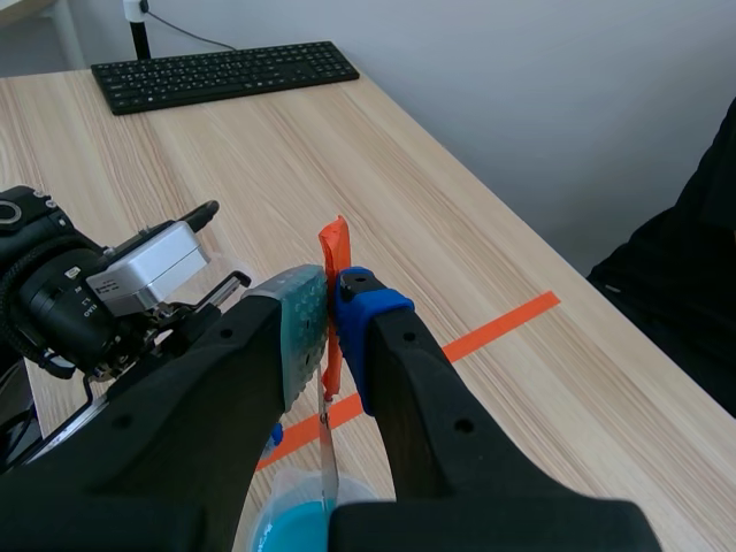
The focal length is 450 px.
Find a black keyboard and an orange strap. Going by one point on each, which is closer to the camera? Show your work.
Black keyboard: pixel (146, 85), depth ≈ 65.5 cm
Orange strap: pixel (334, 259), depth ≈ 12.5 cm
Depths: 12.5 < 65.5
Closer to the camera: orange strap
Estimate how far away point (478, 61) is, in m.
0.84
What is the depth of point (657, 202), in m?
0.99
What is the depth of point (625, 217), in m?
1.04
